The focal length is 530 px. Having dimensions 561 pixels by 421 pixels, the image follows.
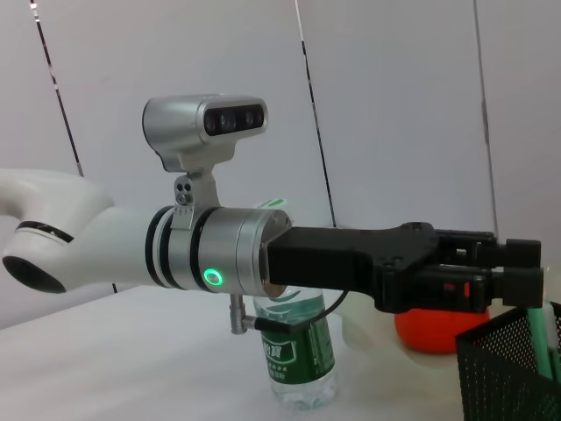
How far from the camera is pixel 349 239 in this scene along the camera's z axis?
0.32 m

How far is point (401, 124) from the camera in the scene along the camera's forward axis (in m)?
0.72

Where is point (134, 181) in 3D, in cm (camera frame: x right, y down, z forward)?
(-24.0, -4.8, 84.1)

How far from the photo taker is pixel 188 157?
33.0 centimetres

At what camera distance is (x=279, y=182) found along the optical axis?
3.073ft

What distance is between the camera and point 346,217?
94.6cm

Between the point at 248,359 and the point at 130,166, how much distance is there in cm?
41.0

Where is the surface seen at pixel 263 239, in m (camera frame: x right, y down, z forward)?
(-0.014, 0.017, 0.325)

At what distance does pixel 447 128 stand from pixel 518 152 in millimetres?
107

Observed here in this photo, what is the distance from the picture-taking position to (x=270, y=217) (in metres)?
0.33

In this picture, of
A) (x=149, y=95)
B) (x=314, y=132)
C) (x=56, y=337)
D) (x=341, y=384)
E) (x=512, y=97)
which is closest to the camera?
(x=341, y=384)

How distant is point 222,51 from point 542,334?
0.69 meters

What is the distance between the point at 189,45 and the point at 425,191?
16.87 inches

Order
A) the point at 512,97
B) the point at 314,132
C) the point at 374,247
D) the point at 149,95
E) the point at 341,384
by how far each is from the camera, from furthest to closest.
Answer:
1. the point at 314,132
2. the point at 149,95
3. the point at 512,97
4. the point at 341,384
5. the point at 374,247

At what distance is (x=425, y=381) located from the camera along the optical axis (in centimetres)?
46.1

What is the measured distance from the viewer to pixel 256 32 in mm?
873

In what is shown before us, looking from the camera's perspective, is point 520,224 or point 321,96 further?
point 321,96

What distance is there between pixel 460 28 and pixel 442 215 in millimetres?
235

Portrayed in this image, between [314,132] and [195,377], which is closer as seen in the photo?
[195,377]

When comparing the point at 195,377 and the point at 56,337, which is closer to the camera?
the point at 195,377

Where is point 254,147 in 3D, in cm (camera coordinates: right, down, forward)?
(-5.4, -11.0, 90.8)

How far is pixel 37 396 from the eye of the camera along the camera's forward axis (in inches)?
22.30

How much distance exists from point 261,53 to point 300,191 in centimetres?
24.6
